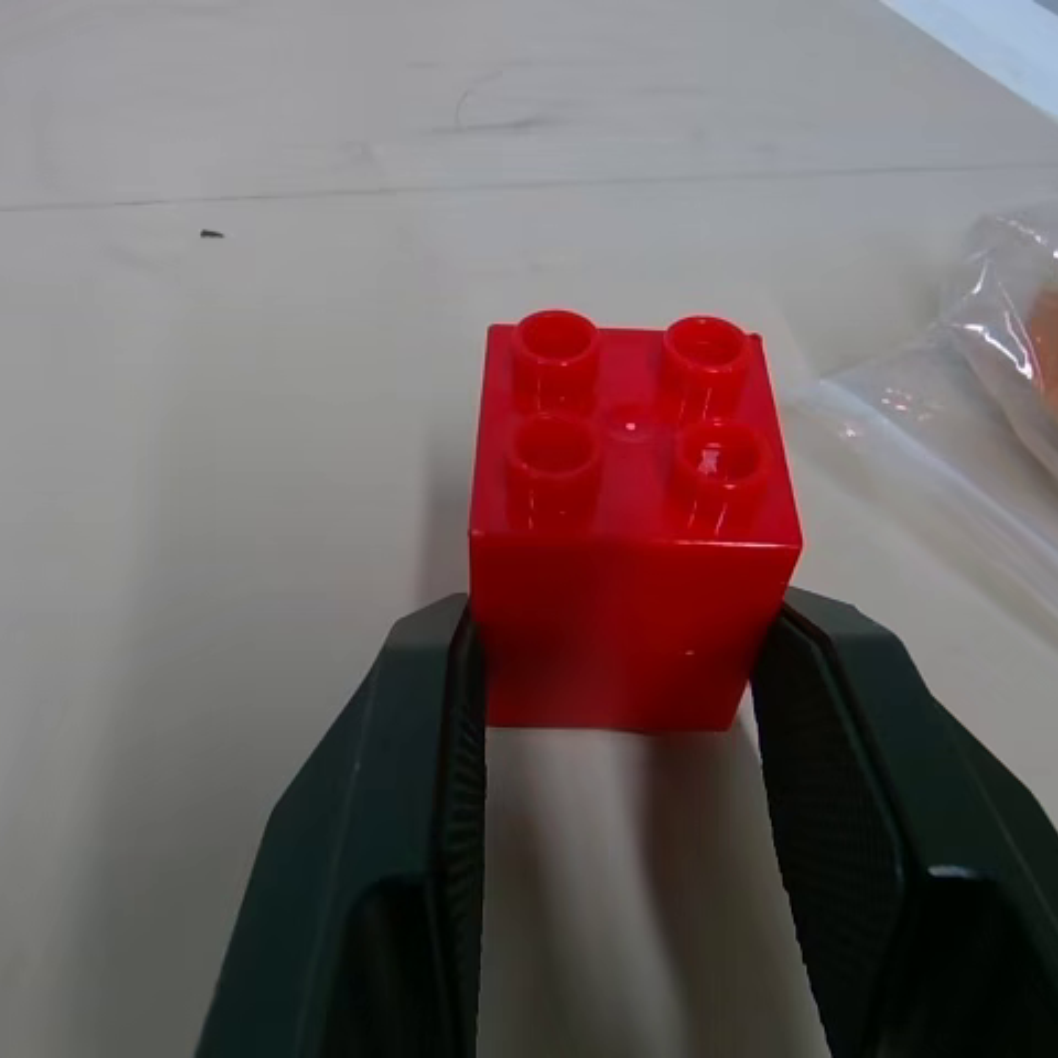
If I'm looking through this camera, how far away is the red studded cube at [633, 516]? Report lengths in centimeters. 7.9
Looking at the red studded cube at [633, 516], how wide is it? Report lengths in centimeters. 3.0
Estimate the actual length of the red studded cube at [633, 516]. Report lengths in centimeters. 4.5
